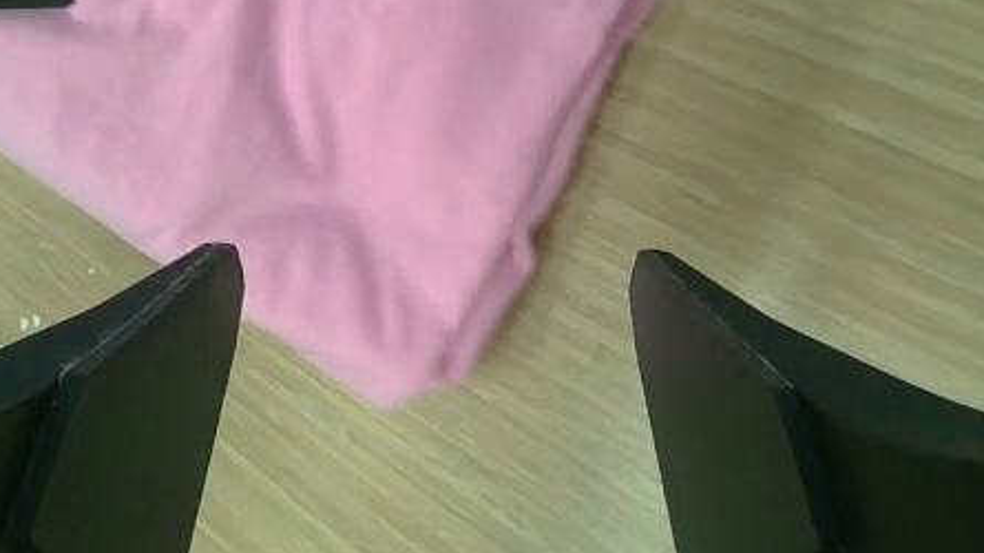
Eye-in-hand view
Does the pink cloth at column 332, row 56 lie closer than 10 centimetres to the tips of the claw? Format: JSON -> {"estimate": false}
